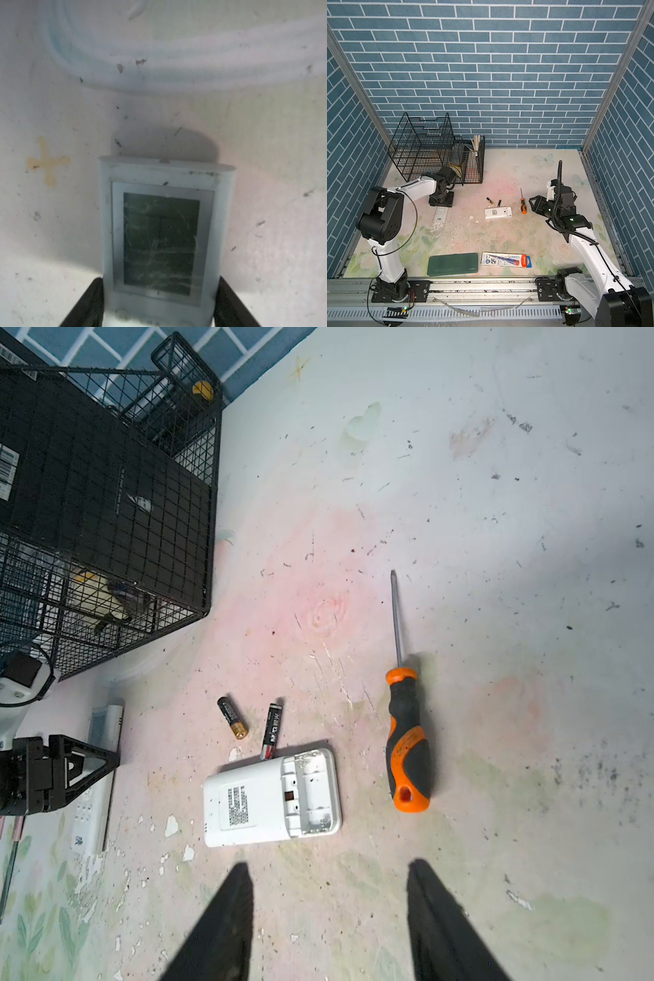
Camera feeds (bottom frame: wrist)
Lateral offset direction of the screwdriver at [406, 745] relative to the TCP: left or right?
Right

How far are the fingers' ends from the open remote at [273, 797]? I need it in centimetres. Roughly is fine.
Roughly 18 cm

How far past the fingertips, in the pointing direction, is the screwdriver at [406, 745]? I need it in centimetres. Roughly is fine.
Roughly 11 cm

